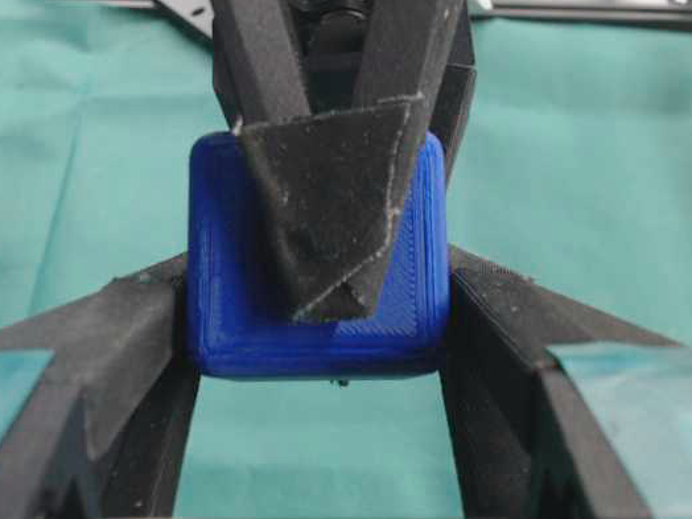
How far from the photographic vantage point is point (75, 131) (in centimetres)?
52.8

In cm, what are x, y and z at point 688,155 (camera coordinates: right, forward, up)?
(22.2, 55.4, 6.8)

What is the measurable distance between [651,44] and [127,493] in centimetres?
57.8

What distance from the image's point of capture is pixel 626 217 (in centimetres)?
52.1

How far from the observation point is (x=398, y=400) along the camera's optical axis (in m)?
0.440

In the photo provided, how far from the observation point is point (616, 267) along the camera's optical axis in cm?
49.9

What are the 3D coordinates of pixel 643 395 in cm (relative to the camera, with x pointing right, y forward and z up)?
(3.3, 9.4, -1.5)

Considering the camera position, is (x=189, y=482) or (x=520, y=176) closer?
(x=189, y=482)

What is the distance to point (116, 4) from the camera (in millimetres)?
588

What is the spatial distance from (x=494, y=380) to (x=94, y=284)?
0.379 metres

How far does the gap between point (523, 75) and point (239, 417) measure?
1.024 ft

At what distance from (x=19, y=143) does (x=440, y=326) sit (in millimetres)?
444

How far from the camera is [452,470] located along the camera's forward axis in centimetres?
42.1

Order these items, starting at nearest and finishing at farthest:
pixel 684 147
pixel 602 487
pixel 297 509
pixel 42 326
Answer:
pixel 602 487 → pixel 42 326 → pixel 297 509 → pixel 684 147

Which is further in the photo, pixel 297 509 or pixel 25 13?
pixel 25 13

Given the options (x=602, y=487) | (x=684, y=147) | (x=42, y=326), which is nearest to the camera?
(x=602, y=487)

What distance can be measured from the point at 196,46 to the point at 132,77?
1.96 inches

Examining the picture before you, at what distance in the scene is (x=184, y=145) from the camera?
1.729 feet

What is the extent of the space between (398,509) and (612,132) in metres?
0.295

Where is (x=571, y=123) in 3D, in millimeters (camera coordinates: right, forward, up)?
(149, 562, 90)

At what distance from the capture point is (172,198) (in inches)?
19.81

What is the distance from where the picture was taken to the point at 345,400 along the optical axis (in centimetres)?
43.8

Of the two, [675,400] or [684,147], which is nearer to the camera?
[675,400]
